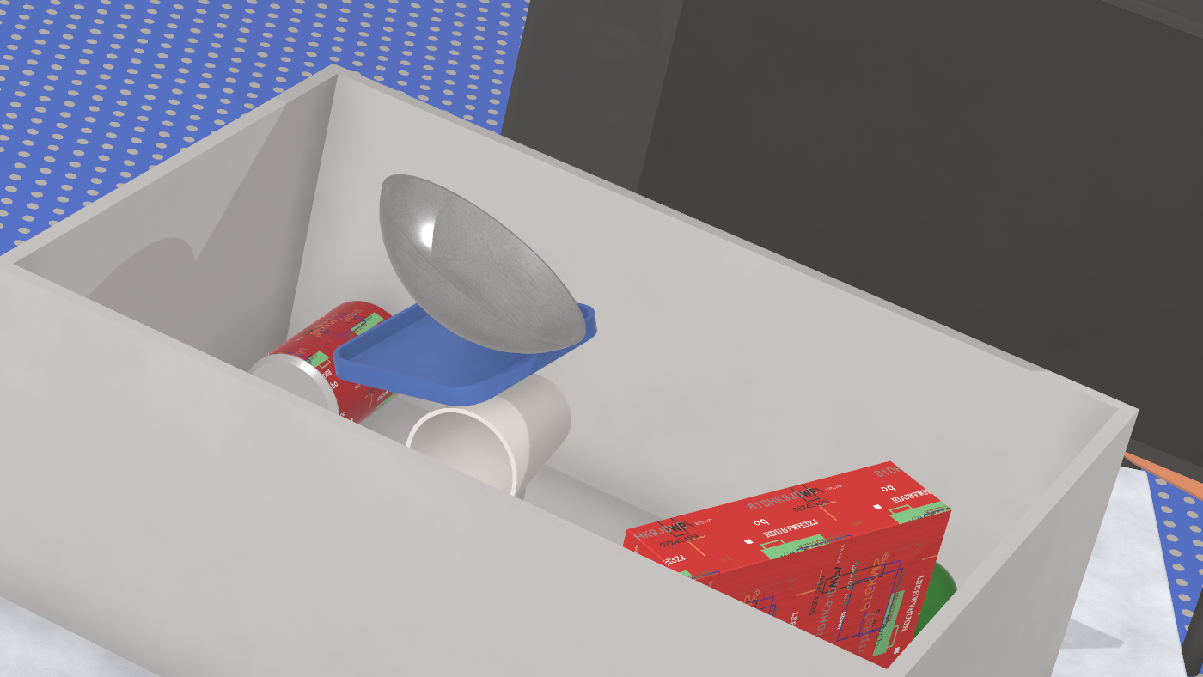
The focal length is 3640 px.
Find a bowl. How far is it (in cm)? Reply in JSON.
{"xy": [474, 271], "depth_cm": 237.4}
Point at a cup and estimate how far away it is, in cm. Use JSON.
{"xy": [498, 434], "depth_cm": 227.9}
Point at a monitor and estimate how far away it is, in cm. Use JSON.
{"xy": [962, 173], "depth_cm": 244.5}
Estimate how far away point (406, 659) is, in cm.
211.5
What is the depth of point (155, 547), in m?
2.17
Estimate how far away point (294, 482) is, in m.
2.10
